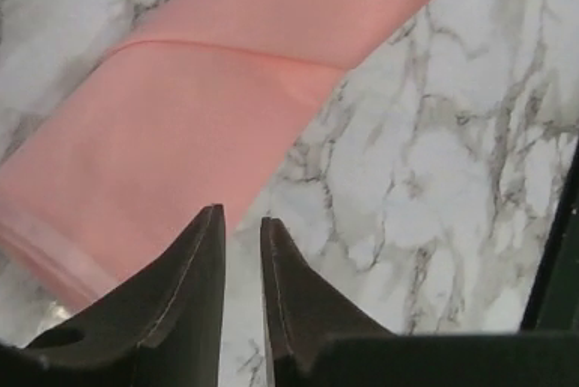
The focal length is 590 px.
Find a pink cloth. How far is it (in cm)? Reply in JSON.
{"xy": [191, 112], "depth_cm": 23.4}
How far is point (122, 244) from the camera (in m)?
0.21
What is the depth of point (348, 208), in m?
0.31
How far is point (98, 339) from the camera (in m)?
0.07
